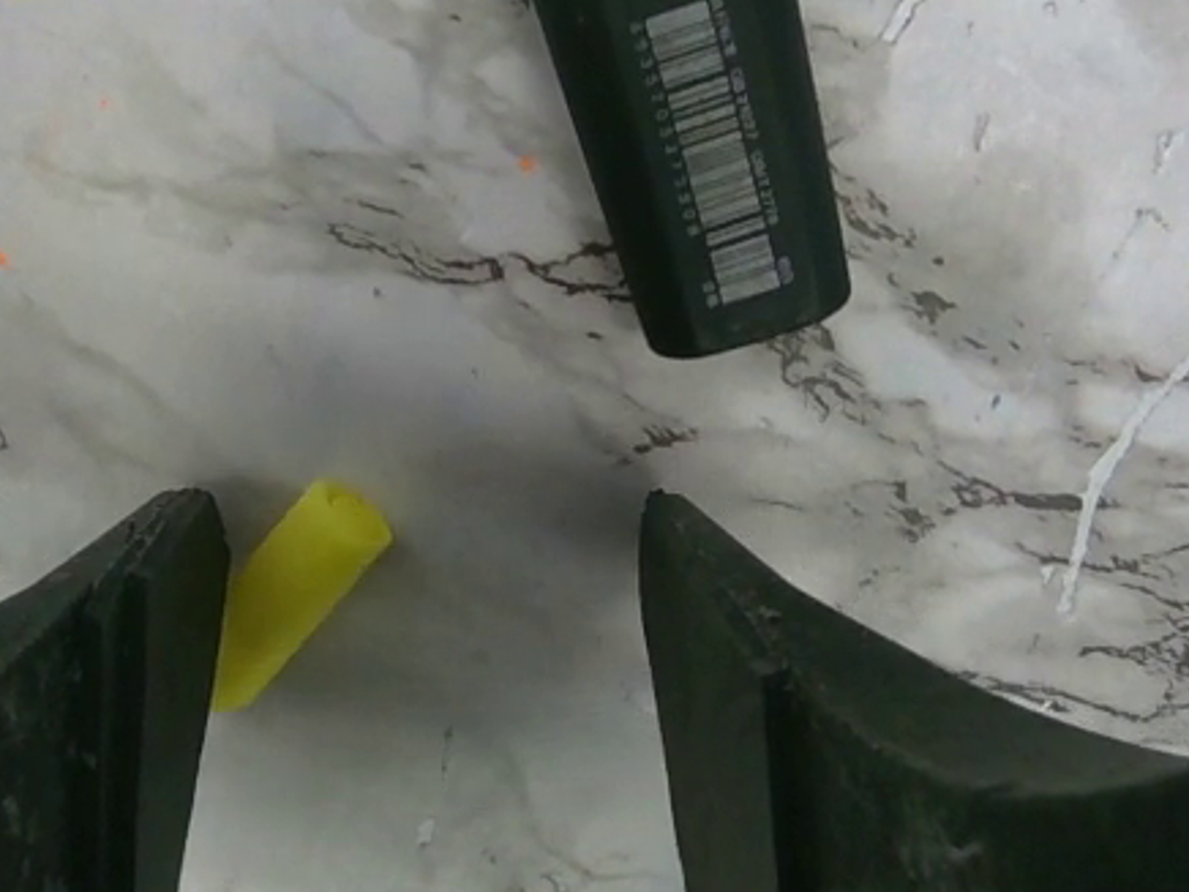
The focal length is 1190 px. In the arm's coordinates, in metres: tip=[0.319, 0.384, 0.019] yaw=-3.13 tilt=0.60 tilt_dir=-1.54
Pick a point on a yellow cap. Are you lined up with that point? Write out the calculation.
Yellow cap: at (298, 587)
Where the gripper would land if lowered straight down: (429, 510)
Offset right in the image ~ -0.017 m
Offset up in the image ~ -0.009 m
Image right, in the arm's axes = (cos(yaw), sin(yaw)) = (cos(-3.13), sin(-3.13)) = (-1.000, -0.012)
Image up, in the arm's axes = (-sin(yaw), cos(yaw)) = (0.012, -1.000)
Move = offset right * image right + offset up * image up = -0.017 * (-1.000, -0.012) + (-0.009) * (0.012, -1.000) = (0.017, 0.009) m
Target = tip + move = (0.319, 0.384) + (0.017, 0.009) = (0.336, 0.393) m
Distance to move = sqrt(0.017**2 + 0.009**2) = 0.019 m
Lined up (within 0.02 m)? 0.019 < 0.02, so yes
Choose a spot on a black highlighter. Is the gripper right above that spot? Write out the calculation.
Black highlighter: at (642, 12)
Where the gripper would land if lowered straight down: (429, 510)
Offset right in the image ~ 0.023 m
Offset up in the image ~ 0.061 m
Image right, in the arm's axes = (cos(yaw), sin(yaw)) = (cos(-3.13), sin(-3.13)) = (-1.000, -0.012)
Image up, in the arm's axes = (-sin(yaw), cos(yaw)) = (0.012, -1.000)
Move = offset right * image right + offset up * image up = 0.023 * (-1.000, -0.012) + 0.061 * (0.012, -1.000) = (-0.022, -0.061) m
Target = tip + move = (0.319, 0.384) + (-0.022, -0.061) = (0.297, 0.323) m
Distance to move = sqrt((-0.022)**2 + (-0.061)**2) = 0.065 m
Lined up (within 0.02 m)? 0.065 >= 0.02, so no
